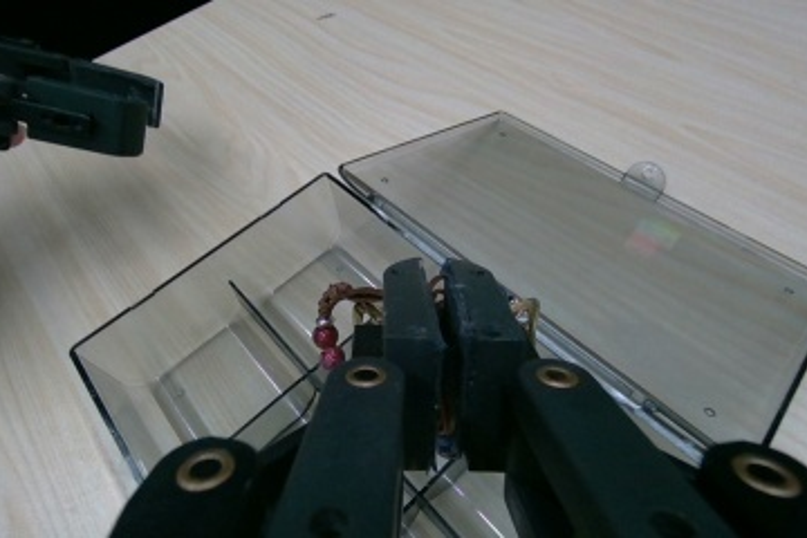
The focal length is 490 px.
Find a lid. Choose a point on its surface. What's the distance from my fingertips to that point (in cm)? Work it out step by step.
Where the fingertips would meet: at (430, 297), depth ≈ 11.2 cm
Lid: at (684, 310), depth ≈ 20.7 cm
Ahead = object depth − fingertip depth = 20.7 − 11.2 = 9.5 cm
Right of the fingertips ≈ 11.7 cm
Down from the fingertips ≈ 1.1 cm
Distance = √(ahead² + right² + down²) = √(9.5² + 11.7² + 1.1²) = 15.1 cm
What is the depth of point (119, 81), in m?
0.232
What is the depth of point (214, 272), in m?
0.201
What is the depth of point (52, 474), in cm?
19.8
